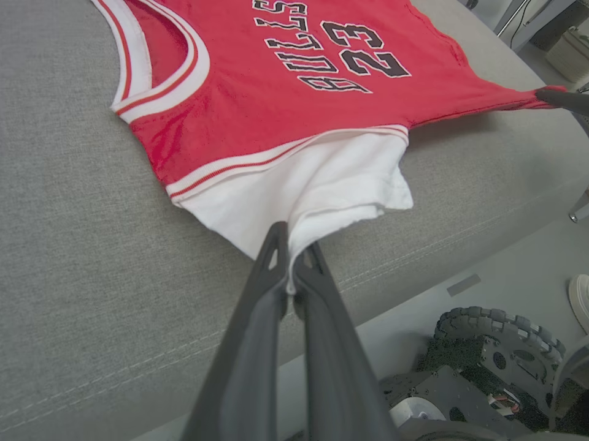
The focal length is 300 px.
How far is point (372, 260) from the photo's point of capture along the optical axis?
0.251 m

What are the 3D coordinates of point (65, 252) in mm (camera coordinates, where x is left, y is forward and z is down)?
(131, 163, 19)

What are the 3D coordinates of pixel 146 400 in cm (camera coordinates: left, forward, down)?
(8.7, 17.1, 10.6)

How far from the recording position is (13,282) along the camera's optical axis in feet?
0.490

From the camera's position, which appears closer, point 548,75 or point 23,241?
point 23,241

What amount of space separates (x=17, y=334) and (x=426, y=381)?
1.595 ft

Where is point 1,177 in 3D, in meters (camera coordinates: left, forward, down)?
(0.171, 0.160, -0.025)

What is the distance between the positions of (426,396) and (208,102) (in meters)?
0.476

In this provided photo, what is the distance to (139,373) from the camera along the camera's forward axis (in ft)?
0.540

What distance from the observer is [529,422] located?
46.8 centimetres

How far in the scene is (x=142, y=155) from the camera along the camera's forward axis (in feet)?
0.642

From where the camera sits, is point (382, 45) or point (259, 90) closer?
point (259, 90)

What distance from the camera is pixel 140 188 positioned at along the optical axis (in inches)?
7.44

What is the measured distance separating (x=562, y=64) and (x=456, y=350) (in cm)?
240.1

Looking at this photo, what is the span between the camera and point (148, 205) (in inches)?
7.40

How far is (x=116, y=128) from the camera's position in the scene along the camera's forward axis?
0.195 meters

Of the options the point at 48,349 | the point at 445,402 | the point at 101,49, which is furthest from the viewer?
the point at 445,402

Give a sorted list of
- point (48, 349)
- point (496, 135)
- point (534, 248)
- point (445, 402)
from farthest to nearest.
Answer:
point (534, 248)
point (445, 402)
point (496, 135)
point (48, 349)

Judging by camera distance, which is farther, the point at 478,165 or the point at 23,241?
the point at 478,165

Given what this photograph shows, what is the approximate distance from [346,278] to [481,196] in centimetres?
19.0

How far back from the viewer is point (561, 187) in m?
0.398

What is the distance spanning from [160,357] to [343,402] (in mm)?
150
